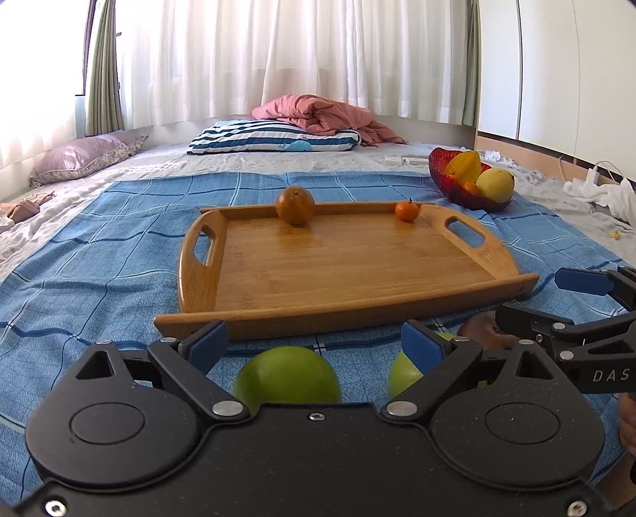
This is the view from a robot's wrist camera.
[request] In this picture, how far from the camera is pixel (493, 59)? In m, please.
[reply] About 1.257 m from the camera.
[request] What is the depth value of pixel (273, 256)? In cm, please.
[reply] About 33.2 cm.
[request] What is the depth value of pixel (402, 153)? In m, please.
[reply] That's 1.188 m.
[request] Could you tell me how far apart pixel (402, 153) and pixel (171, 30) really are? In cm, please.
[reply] It comes to 149.0 cm.
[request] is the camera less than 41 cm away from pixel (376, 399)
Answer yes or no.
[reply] yes
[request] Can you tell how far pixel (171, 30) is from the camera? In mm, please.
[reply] It's 1214 mm away.
